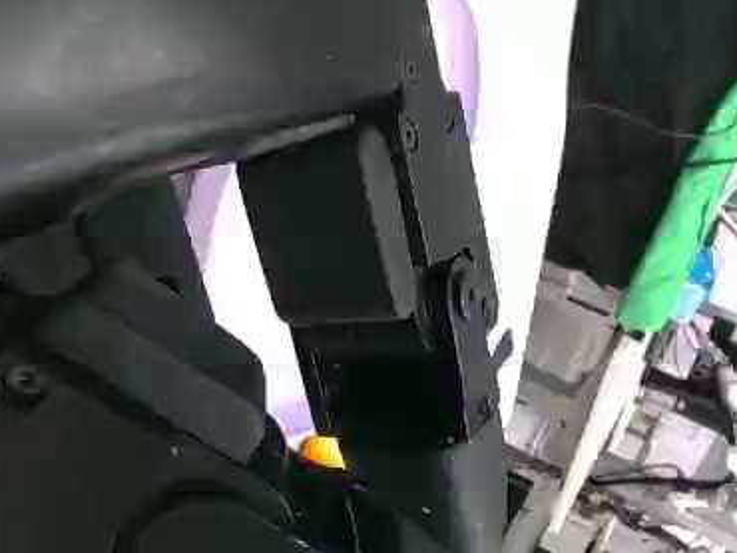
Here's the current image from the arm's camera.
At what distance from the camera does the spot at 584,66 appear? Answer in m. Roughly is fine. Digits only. 0.96
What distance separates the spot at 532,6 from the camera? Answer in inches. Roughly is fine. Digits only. 18
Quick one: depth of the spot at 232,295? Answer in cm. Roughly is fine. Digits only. 28
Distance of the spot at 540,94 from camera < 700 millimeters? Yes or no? yes
